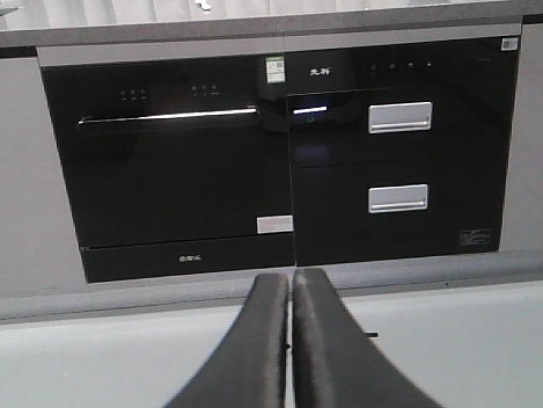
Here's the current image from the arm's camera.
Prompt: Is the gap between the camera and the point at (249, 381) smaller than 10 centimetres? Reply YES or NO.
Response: YES

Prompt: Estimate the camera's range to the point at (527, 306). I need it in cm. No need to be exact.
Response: I'd say 160 centimetres.

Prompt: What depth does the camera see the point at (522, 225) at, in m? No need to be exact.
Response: Close to 1.62 metres.

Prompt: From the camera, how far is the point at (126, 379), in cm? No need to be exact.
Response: 144 centimetres from the camera.

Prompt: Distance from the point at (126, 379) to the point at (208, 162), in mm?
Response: Roughly 563 millimetres.

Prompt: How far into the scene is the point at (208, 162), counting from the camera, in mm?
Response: It's roughly 1489 millimetres from the lens.

